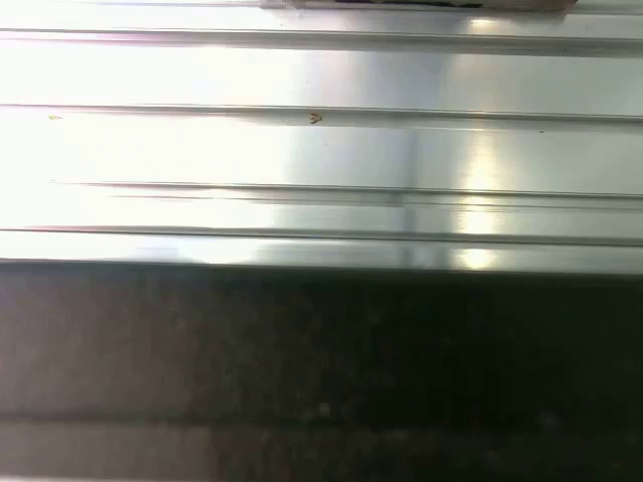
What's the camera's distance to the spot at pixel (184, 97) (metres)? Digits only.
0.200
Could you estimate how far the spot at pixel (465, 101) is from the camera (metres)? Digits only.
0.200
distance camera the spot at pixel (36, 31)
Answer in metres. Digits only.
0.201
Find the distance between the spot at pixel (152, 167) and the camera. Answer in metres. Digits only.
0.200
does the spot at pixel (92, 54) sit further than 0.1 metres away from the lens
yes
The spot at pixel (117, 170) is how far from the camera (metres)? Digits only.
0.200
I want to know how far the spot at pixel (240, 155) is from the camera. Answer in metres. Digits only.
0.201
